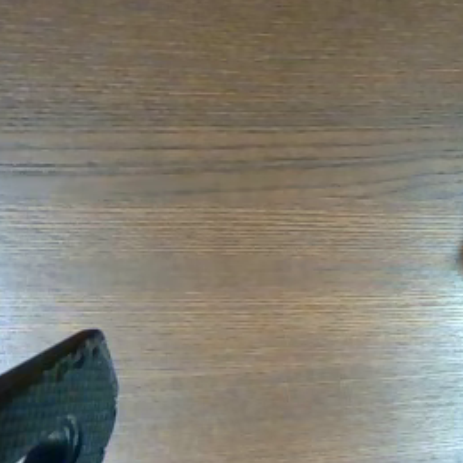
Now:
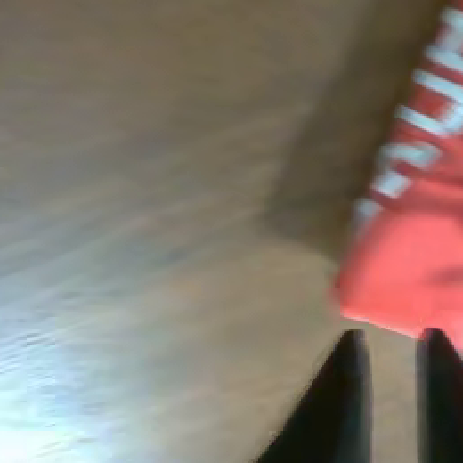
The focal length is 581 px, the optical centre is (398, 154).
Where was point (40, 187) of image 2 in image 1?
[388, 117]
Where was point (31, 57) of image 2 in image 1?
[432, 33]
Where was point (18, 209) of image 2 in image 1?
[368, 126]
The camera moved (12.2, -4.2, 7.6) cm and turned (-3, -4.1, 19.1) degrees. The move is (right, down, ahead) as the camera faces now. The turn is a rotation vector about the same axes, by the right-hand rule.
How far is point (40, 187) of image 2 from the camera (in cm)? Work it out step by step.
In image 1: (388, 117)
Lens distortion: small
Corrected for the turn = (388, 117) rotated by (3, 4.1, -19.1) degrees = (412, 85)
Shift in x = 412 - 40 = 372 px
Pixels from centre = 412 - 398 = 14 px
Depth = (focal length * move right - pixels from centre * move ahead) / shift = (581 * 12.2 - 14 * 7.6) / 372 = (7088.2 - 106.4) / 372 = 6981.8 / 372 = 18.8 cm
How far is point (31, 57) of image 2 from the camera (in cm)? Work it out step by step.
In image 1: (432, 33)
Lens distortion: small
Corrected for the turn = (432, 33) rotated by (3, 4.1, -19.1) degrees = (426, -11)
Shift in x = 426 - 31 = 395 px
Pixels from centre = 426 - 398 = 28 px
Depth = (focal length * move right - pixels from centre * move ahead) / shift = (581 * 12.2 - 28 * 7.6) / 395 = (7088.2 - 212.8) / 395 = 6875.4 / 395 = 17.4 cm
